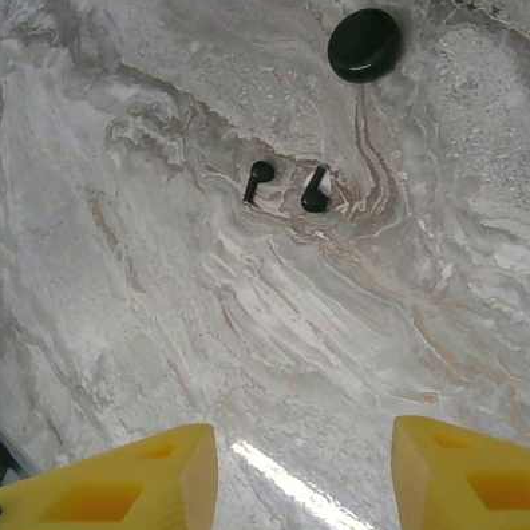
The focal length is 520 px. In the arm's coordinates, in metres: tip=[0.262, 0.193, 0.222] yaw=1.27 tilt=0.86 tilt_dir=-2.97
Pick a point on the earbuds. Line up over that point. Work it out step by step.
Earbuds: pixel (316, 190)
Spot straight below the gripper: (490, 415)
Error right in the picture ≈ -0.091 m
Error up in the picture ≈ 0.141 m
Picture right, in the arm's axes = (cos(yaw), sin(yaw)) = (cos(1.27), sin(1.27)) = (0.296, 0.955)
Picture up, in the arm's axes = (-sin(yaw), cos(yaw)) = (-0.955, 0.296)
Move = error right × picture right + error up × picture up = -0.091 × (0.296, 0.955) + 0.141 × (-0.955, 0.296) = (-0.162, -0.045) m
Target = tip + move = (0.262, 0.193) + (-0.162, -0.045) = (0.100, 0.148) m
Distance to move = √((-0.162)² + (-0.045)²) = 0.168 m
Already lined up (within 0.02 m)? 0.168 ≥ 0.02, so no
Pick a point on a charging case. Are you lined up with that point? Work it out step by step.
Charging case: pixel (364, 44)
Spot straight below the gripper: (490, 415)
Error right in the picture ≈ -0.046 m
Error up in the picture ≈ 0.225 m
Picture right, in the arm's axes = (cos(yaw), sin(yaw)) = (cos(1.27), sin(1.27)) = (0.296, 0.955)
Picture up, in the arm's axes = (-sin(yaw), cos(yaw)) = (-0.955, 0.296)
Move = error right × picture right + error up × picture up = -0.046 × (0.296, 0.955) + 0.225 × (-0.955, 0.296) = (-0.228, 0.023) m
Target = tip + move = (0.262, 0.193) + (-0.228, 0.023) = (0.034, 0.216) m
Distance to move = √((-0.228)² + 0.023²) = 0.229 m
Lined up (within 0.02 m)? 0.229 ≥ 0.02, so no
